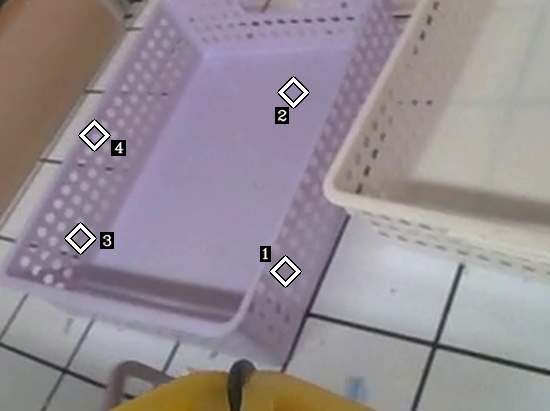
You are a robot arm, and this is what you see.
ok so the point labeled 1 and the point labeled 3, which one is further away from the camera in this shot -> The point labeled 3, by depth.
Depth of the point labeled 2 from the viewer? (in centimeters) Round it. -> Somewhere near 71 centimetres.
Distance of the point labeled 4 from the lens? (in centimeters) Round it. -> It's roughly 70 centimetres from the lens.
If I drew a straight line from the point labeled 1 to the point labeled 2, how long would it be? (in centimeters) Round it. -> Close to 23 centimetres.
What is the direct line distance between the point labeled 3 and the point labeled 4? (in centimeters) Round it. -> About 10 centimetres apart.
